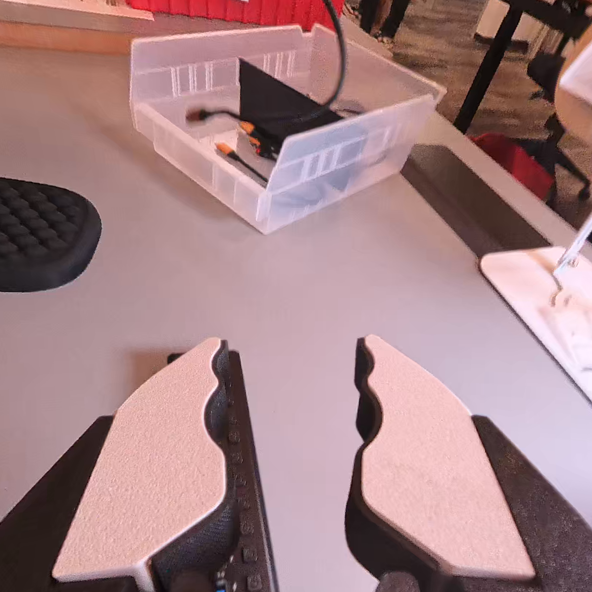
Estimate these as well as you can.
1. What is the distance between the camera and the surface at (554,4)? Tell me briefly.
About 181.2 centimeters from the camera.
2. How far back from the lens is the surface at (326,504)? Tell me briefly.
Depth: 23.8 centimeters.
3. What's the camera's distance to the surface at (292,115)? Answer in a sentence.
The depth is 51.4 centimeters.
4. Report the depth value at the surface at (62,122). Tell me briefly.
Estimated at 50.9 centimeters.
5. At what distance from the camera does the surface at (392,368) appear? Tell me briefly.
Approximately 10.8 centimeters.
